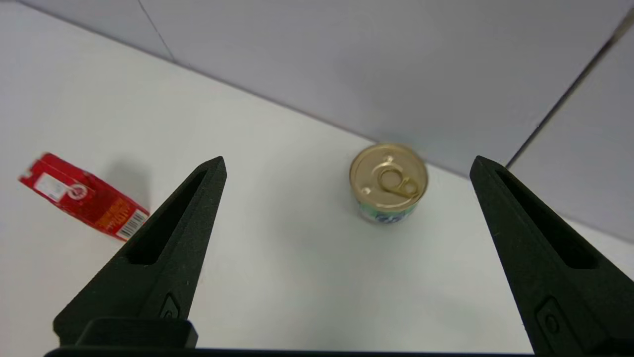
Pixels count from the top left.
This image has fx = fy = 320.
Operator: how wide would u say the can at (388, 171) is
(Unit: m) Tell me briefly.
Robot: 0.064m wide.
